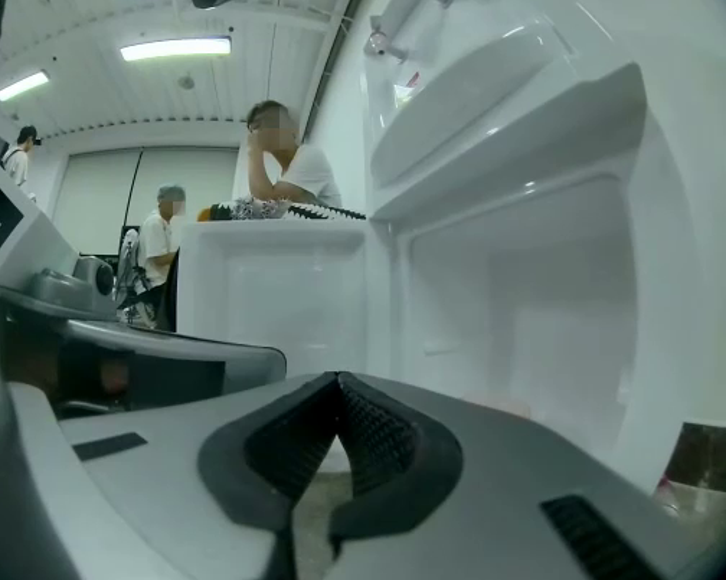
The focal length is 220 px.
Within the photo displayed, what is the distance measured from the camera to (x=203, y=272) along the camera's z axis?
264mm

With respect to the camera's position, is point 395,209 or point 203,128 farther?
point 203,128

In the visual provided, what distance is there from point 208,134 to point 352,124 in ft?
9.53

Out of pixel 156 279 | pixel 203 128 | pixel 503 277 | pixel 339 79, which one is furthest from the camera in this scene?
pixel 203 128

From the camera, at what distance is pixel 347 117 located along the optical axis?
1284 mm

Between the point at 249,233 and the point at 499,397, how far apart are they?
18.10 inches

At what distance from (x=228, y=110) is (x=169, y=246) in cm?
268.0

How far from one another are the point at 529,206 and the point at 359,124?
1350 mm

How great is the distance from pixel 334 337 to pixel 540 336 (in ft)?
0.97

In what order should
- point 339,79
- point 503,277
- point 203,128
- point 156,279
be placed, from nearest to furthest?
point 503,277
point 156,279
point 339,79
point 203,128

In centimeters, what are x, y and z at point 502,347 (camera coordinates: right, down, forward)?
(22.2, 9.5, 31.8)

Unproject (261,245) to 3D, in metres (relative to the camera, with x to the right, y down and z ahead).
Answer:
(-0.148, -0.064, 0.292)

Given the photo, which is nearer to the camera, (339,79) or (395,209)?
(395,209)

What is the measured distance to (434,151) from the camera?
0.16 m

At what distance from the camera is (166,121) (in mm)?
2034

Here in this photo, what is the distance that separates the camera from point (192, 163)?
2.43m

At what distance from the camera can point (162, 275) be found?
1.11m

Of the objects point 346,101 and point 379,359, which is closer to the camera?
point 379,359

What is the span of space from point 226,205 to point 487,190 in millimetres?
644

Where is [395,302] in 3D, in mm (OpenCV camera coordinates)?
(43, 18, 291)

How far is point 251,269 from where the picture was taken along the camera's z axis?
0.30 meters

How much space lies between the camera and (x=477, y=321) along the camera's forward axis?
32.9 cm

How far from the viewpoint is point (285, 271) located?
0.31 m
